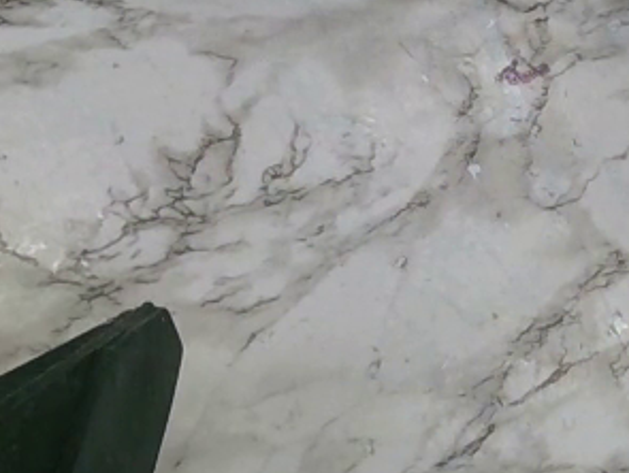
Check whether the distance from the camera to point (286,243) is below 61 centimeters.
Yes
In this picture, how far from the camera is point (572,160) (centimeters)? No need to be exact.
36 centimeters
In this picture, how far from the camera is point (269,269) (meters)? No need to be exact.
0.34 meters
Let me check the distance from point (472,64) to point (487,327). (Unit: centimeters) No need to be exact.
11 centimeters
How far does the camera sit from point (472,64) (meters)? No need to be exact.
0.36 meters
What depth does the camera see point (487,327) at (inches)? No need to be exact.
14 inches
